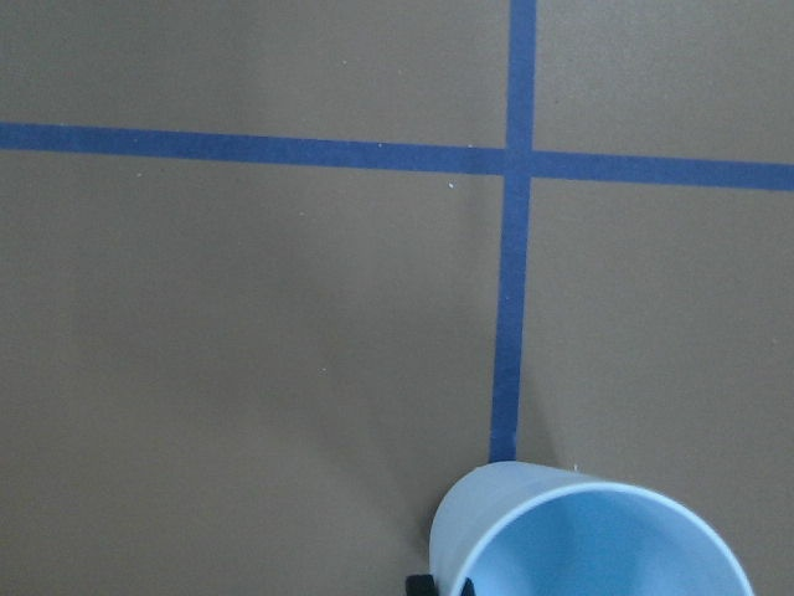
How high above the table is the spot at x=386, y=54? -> 0.0 inches
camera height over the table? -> 8.5 inches
